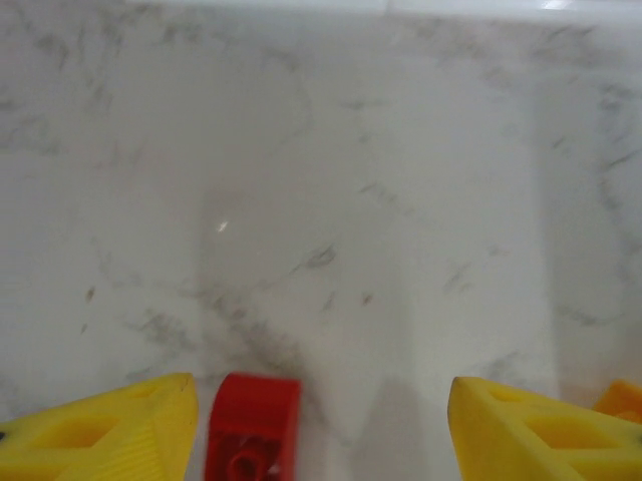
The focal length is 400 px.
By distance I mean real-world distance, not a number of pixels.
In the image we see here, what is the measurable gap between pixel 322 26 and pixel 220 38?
0.052 m

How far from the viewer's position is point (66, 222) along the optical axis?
0.657 feet

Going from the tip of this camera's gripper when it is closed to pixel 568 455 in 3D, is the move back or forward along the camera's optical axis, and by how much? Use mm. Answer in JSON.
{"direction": "back", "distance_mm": 34}

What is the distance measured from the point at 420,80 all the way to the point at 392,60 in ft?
0.053

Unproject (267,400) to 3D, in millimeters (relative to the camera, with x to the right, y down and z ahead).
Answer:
(-21, 61, 153)

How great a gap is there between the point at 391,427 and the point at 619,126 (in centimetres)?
15.3

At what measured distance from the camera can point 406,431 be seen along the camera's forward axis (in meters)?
0.160

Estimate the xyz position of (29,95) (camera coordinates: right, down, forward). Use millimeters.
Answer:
(-159, -81, 214)

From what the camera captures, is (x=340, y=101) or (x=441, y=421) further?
(x=340, y=101)

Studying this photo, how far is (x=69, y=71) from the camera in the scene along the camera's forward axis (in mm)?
211

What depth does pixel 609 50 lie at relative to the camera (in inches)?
6.35

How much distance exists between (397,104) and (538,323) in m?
0.109

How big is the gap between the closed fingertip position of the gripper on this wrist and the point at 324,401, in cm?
8.0

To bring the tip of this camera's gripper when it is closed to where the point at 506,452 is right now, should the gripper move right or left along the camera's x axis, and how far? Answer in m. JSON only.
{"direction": "right", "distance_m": 0.031}

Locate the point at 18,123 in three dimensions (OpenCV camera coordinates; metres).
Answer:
(-0.164, -0.065, 0.213)

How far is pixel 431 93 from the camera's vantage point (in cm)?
17.3

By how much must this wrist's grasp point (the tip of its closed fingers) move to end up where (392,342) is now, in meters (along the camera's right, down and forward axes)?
(0.029, 0.005, 0.071)

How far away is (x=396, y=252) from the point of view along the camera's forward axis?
6.62 inches

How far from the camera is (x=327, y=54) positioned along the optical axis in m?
0.184

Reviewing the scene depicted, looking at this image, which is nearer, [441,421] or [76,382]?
[441,421]

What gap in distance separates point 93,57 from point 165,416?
0.683ft

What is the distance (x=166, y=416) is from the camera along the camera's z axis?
7.7 cm

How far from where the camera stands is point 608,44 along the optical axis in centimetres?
16.2

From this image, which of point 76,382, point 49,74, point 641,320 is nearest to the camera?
point 641,320

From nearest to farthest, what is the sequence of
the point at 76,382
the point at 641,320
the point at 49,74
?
the point at 641,320 < the point at 76,382 < the point at 49,74

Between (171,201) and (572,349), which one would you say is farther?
(171,201)

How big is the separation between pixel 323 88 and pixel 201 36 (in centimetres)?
7.2
